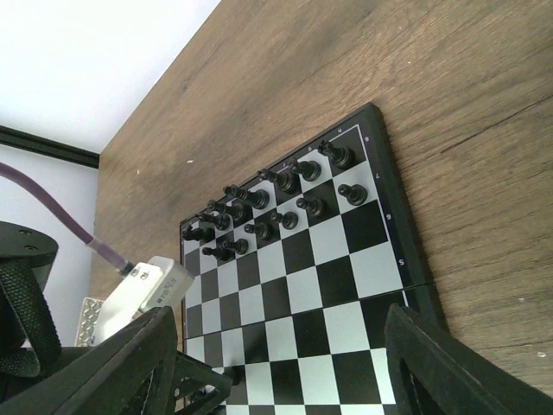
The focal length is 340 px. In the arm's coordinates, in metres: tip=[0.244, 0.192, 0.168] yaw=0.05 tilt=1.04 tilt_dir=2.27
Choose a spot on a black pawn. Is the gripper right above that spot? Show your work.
Black pawn: pixel (356, 194)
Where the gripper would land: (468, 323)
Error right in the image ~ -0.053 m
Error up in the image ~ 0.088 m
Image right, in the arm's axes = (cos(yaw), sin(yaw)) = (cos(0.05), sin(0.05)) = (0.999, 0.050)
Image up, in the arm's axes = (-sin(yaw), cos(yaw)) = (-0.050, 0.999)
Move = error right * image right + error up * image up = -0.053 * (0.999, 0.050) + 0.088 * (-0.050, 0.999) = (-0.057, 0.085) m
Target = tip + move = (0.244, 0.192) + (-0.057, 0.085) = (0.187, 0.277) m
Distance to move = sqrt((-0.057)**2 + 0.085**2) = 0.102 m
Lined up (within 0.02 m)? 0.102 >= 0.02, so no
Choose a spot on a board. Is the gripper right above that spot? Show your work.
Board: pixel (290, 313)
Where the gripper would land: (468, 323)
Error right in the image ~ -0.127 m
Error up in the image ~ 0.006 m
Image right, in the arm's axes = (cos(yaw), sin(yaw)) = (cos(0.05), sin(0.05)) = (0.999, 0.050)
Image up, in the arm's axes = (-sin(yaw), cos(yaw)) = (-0.050, 0.999)
Move = error right * image right + error up * image up = -0.127 * (0.999, 0.050) + 0.006 * (-0.050, 0.999) = (-0.127, 0.000) m
Target = tip + move = (0.244, 0.192) + (-0.127, 0.000) = (0.117, 0.192) m
Distance to move = sqrt((-0.127)**2 + 0.000**2) = 0.127 m
Lined up (within 0.02 m)? 0.127 >= 0.02, so no
